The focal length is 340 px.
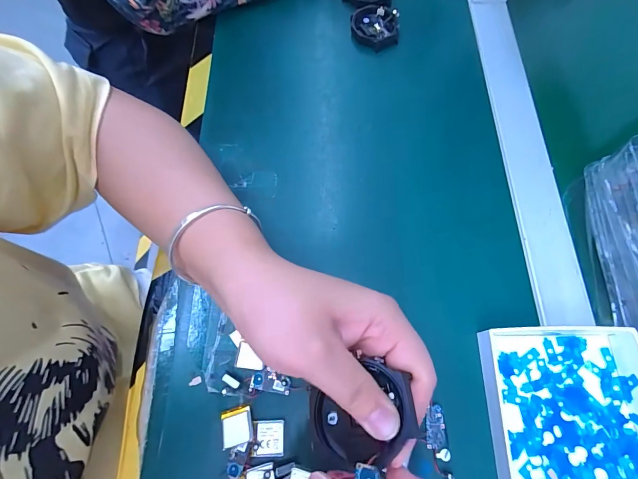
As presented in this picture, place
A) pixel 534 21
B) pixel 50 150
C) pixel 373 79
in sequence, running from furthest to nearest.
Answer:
pixel 534 21
pixel 373 79
pixel 50 150

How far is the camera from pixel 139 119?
26.1 centimetres

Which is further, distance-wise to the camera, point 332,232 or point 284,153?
point 284,153

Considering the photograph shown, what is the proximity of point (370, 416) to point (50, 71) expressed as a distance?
0.947 ft

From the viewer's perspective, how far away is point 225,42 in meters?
0.374

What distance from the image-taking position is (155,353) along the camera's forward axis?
0.256 metres

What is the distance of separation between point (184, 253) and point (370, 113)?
21.7 cm

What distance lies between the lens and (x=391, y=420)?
0.496 feet

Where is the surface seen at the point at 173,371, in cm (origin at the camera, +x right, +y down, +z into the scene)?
(-10.7, 9.7, 25.2)

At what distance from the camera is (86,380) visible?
258 mm

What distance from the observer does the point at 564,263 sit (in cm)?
26.6

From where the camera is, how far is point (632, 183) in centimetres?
24.1

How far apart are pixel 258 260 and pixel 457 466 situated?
0.629 feet

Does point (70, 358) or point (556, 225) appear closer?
point (70, 358)

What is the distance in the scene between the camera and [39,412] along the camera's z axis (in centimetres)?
22.7

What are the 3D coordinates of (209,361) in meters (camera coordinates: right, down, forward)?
(-0.081, 0.091, 0.253)

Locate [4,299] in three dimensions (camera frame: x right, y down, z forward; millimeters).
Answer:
(-196, 38, 219)

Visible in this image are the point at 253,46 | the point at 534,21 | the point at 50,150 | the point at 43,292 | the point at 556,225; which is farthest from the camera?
the point at 534,21

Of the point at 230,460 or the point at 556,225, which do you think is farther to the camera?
the point at 556,225

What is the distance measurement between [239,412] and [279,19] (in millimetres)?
399

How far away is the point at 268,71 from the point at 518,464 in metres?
0.405

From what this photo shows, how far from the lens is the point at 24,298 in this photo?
0.233 meters

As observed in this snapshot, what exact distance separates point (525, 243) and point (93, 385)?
0.361m
